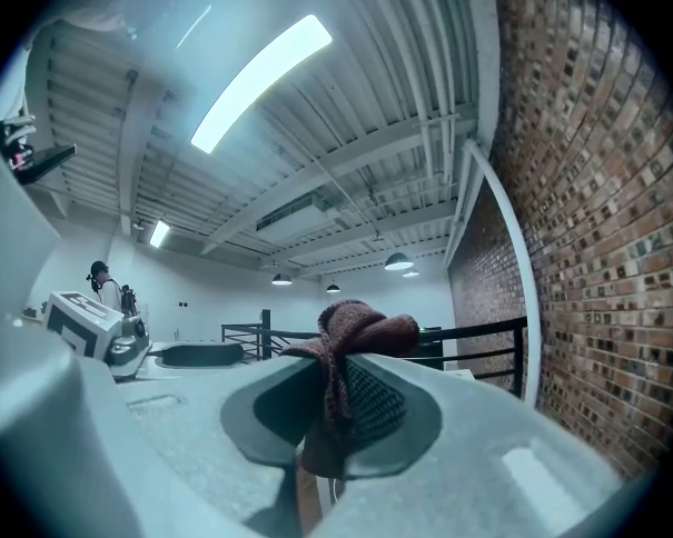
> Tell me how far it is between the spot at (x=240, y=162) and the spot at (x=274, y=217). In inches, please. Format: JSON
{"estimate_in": 42.9}
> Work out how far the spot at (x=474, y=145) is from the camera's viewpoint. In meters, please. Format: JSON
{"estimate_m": 1.015}
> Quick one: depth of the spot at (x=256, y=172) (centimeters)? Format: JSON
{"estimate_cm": 195.2}
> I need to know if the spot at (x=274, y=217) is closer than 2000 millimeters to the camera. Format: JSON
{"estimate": false}
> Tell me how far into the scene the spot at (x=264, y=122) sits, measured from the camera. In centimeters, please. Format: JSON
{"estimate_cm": 130.1}
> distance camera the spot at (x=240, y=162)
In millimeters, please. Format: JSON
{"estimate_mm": 1744}
